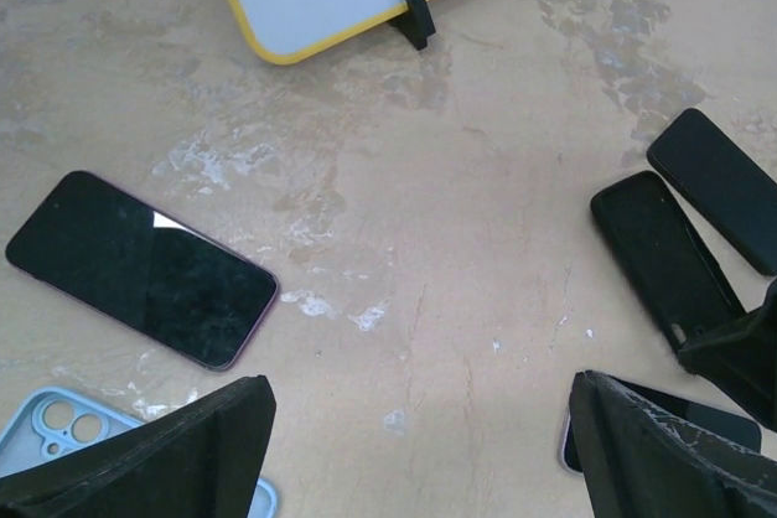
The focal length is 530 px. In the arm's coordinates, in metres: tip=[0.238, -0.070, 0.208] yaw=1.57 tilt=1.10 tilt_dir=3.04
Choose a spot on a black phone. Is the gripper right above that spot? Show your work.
Black phone: pixel (94, 245)
Where the gripper would land: (375, 413)
Offset right in the picture: about -0.174 m
Offset up in the picture: about 0.095 m
Picture right, in the arm's axes = (cos(yaw), sin(yaw)) = (cos(1.57), sin(1.57)) = (0.001, 1.000)
Picture up, in the arm's axes = (-sin(yaw), cos(yaw)) = (-1.000, 0.001)
Move = offset right * picture right + offset up * picture up = -0.174 * (0.001, 1.000) + 0.095 * (-1.000, 0.001) = (-0.095, -0.174) m
New position = tip + move = (0.238, -0.070) + (-0.095, -0.174) = (0.143, -0.244) m
Length of the move = sqrt((-0.095)^2 + (-0.174)^2) = 0.198 m
Lined up (within 0.02 m)? 0.198 >= 0.02, so no
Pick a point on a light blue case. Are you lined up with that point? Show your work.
Light blue case: pixel (32, 444)
Where the gripper would land: (375, 413)
Offset right in the picture: about -0.189 m
Offset up in the picture: about -0.020 m
Picture right, in the arm's axes = (cos(yaw), sin(yaw)) = (cos(1.57), sin(1.57)) = (0.001, 1.000)
Picture up, in the arm's axes = (-sin(yaw), cos(yaw)) = (-1.000, 0.001)
Move = offset right * picture right + offset up * picture up = -0.189 * (0.001, 1.000) + (-0.020) * (-1.000, 0.001) = (0.020, -0.189) m
New position = tip + move = (0.238, -0.070) + (0.020, -0.189) = (0.258, -0.259) m
Length of the move = sqrt(0.020^2 + (-0.189)^2) = 0.190 m
Lined up (within 0.02 m)? 0.190 >= 0.02, so no
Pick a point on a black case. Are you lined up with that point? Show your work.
Black case: pixel (697, 159)
Where the gripper would land: (375, 413)
Offset right in the picture: about 0.249 m
Offset up in the picture: about 0.204 m
Picture right, in the arm's axes = (cos(yaw), sin(yaw)) = (cos(1.57), sin(1.57)) = (0.001, 1.000)
Picture up, in the arm's axes = (-sin(yaw), cos(yaw)) = (-1.000, 0.001)
Move = offset right * picture right + offset up * picture up = 0.249 * (0.001, 1.000) + 0.204 * (-1.000, 0.001) = (-0.204, 0.249) m
New position = tip + move = (0.238, -0.070) + (-0.204, 0.249) = (0.034, 0.179) m
Length of the move = sqrt((-0.204)^2 + 0.249^2) = 0.322 m
Lined up (within 0.02 m)? 0.322 >= 0.02, so no
